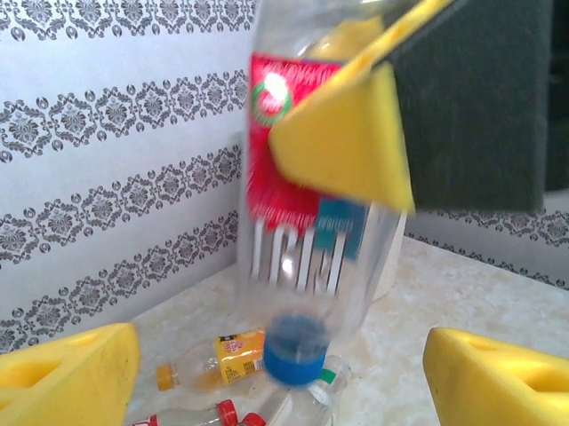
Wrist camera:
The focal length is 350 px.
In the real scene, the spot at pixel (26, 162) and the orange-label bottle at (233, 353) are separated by 36.6 cm, point to point.
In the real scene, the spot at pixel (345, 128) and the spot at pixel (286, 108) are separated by 2.6 cm, point to point.
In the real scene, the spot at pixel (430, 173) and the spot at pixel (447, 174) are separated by 0.4 cm, point to point.
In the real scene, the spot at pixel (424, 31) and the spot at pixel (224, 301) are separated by 60.6 cm, point to point.
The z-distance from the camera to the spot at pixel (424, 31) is 6.8 cm.
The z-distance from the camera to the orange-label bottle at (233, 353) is 44.9 cm.
